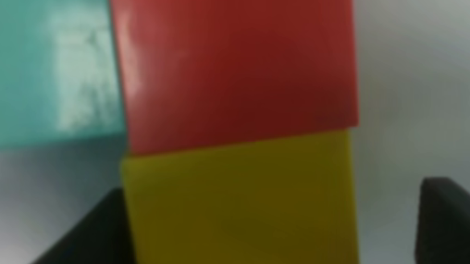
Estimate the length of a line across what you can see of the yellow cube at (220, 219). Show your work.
True size ~ 4.0 cm
Edges: (130, 226), (355, 209)
Apparent size = sqrt((355 - 130)**2 + (226 - 209)**2) = 226 px
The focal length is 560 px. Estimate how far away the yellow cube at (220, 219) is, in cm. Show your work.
Depth = focal length * true size / apparent size = 560 * 4.0 / 226 = 9.9 cm
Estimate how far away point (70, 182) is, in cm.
13.6
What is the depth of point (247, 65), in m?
0.098
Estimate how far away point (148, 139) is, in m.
0.098
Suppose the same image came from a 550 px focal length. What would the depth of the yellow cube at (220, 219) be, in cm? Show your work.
Depth = focal length * true size / apparent size = 550 * 4.0 / 226 = 9.7 cm
